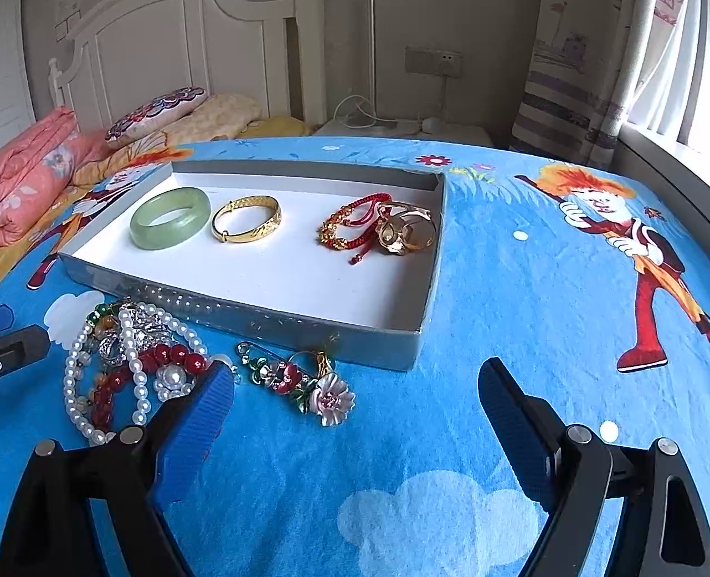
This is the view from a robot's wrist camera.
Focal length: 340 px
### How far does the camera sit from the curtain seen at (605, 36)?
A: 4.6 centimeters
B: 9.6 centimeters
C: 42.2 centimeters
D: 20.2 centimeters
C

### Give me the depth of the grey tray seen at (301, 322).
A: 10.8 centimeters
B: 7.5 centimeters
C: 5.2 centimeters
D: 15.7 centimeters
D

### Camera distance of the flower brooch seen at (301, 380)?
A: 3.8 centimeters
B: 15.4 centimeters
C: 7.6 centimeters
B

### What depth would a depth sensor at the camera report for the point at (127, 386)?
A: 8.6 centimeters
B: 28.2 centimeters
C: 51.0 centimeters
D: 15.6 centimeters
D

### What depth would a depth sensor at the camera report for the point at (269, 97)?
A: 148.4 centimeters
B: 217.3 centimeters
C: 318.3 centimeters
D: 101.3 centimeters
D

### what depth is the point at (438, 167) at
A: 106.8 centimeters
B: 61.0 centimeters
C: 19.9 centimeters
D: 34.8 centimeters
D

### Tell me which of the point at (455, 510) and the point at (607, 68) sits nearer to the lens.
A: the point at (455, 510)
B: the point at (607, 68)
A

